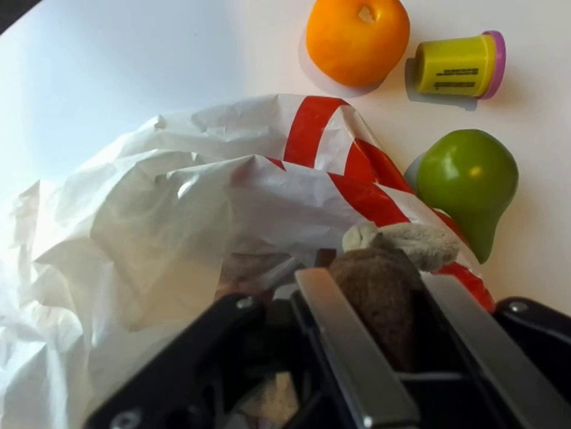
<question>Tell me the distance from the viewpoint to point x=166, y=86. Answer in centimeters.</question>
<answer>Around 34.0 centimeters</answer>
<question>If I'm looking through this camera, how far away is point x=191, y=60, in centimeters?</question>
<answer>Around 34.6 centimeters</answer>
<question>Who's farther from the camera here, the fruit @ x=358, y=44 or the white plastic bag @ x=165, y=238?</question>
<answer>The fruit</answer>
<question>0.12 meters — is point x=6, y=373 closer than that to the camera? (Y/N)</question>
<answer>N</answer>
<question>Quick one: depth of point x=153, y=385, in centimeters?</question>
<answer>Around 8.4 centimeters</answer>
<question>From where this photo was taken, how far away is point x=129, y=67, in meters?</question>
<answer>Around 0.340 meters</answer>
